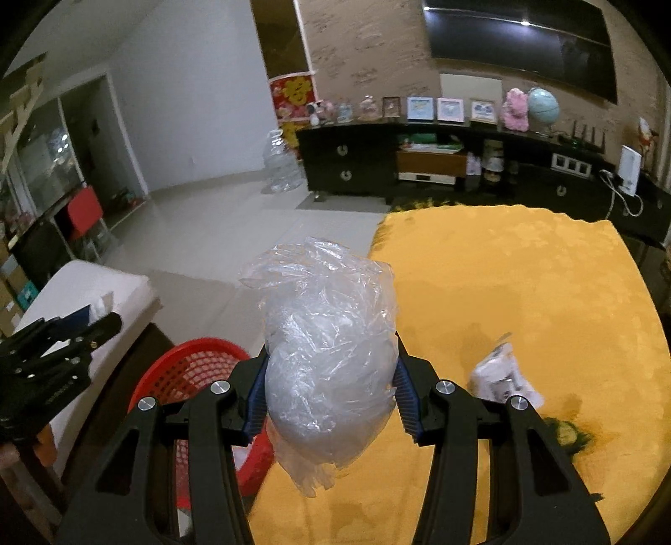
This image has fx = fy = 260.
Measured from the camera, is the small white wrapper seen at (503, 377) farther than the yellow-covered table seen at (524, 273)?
No.
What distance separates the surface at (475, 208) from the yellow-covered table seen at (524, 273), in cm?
About 19.1 cm.
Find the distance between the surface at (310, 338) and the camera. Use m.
0.090 m from the camera.
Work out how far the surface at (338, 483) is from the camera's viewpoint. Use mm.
163 mm or so.
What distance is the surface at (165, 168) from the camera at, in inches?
Roughly 92.7 in from the viewpoint.
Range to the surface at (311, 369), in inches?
I'd estimate 3.3 in.
